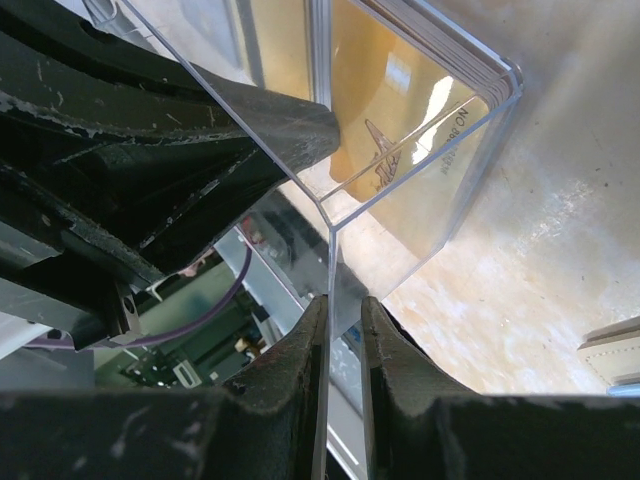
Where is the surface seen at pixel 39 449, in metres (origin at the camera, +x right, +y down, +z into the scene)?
(-0.020, 0.015, 0.032)

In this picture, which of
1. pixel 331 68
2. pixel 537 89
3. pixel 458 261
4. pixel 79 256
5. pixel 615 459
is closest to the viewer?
pixel 615 459

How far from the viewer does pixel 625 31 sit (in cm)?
7.6

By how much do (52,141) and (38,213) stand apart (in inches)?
0.65

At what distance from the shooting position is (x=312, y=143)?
154mm

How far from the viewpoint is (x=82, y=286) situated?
0.134 meters

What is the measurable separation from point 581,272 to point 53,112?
13.8 centimetres

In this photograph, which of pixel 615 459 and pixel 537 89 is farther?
pixel 537 89

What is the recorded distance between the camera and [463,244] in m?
0.166

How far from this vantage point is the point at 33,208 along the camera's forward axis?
0.101m

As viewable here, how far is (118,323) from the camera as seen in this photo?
137 mm

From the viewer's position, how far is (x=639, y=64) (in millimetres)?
77

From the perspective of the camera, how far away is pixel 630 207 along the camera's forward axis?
96 mm

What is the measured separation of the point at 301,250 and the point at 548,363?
24.1cm

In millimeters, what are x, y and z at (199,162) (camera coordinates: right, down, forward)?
(-36, -23, 134)

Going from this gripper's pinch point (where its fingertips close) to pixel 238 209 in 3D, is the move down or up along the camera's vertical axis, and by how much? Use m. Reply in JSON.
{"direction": "up", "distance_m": 0.032}

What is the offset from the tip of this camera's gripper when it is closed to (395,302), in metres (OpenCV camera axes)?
(0.038, 0.018, 0.120)

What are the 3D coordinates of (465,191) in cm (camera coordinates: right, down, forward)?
(4.9, -1.6, 14.1)

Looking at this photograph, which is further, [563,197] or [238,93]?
[238,93]

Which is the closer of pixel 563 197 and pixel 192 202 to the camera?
pixel 563 197

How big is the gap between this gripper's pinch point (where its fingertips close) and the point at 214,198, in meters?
0.058

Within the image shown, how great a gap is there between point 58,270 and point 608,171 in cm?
14.8

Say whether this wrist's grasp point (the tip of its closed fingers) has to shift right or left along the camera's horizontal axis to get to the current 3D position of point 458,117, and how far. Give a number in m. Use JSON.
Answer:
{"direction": "right", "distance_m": 0.027}

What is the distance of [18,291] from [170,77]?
0.067 metres

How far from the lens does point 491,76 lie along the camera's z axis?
0.335 feet

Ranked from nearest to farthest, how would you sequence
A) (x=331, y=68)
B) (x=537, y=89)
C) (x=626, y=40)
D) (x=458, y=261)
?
1. (x=626, y=40)
2. (x=537, y=89)
3. (x=331, y=68)
4. (x=458, y=261)

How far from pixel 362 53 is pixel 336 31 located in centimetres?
1.3
